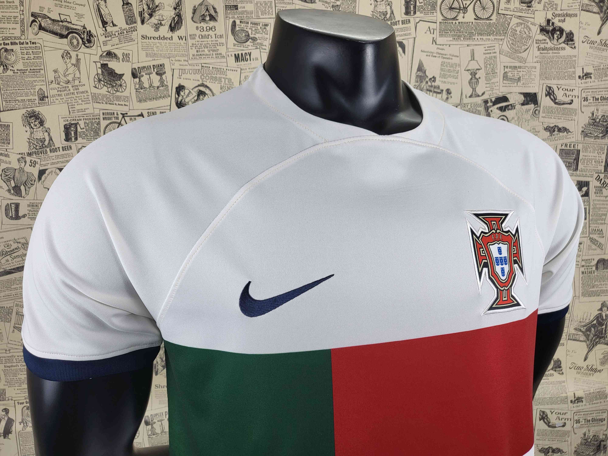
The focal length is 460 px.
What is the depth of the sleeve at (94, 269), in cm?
36.1
